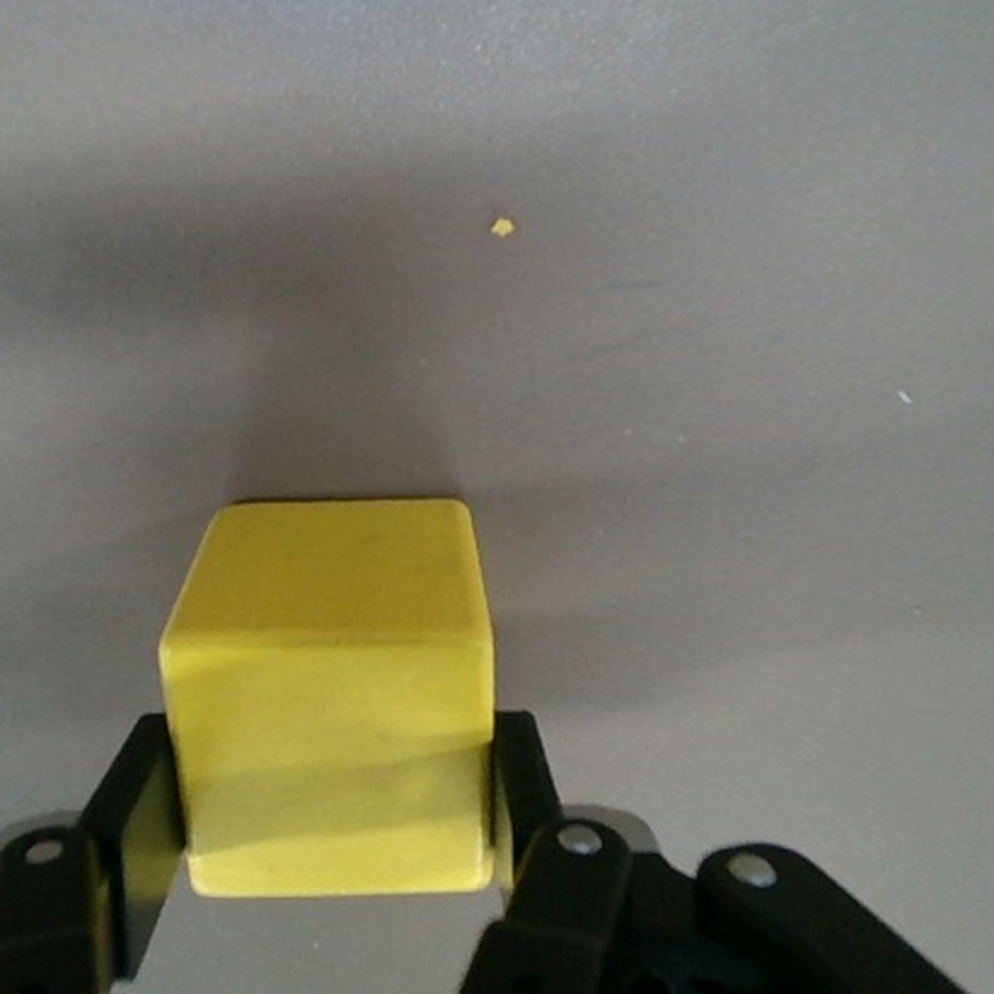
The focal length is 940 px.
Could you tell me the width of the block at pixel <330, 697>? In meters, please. 0.049 m
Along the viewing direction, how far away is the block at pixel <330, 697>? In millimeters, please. 138 mm
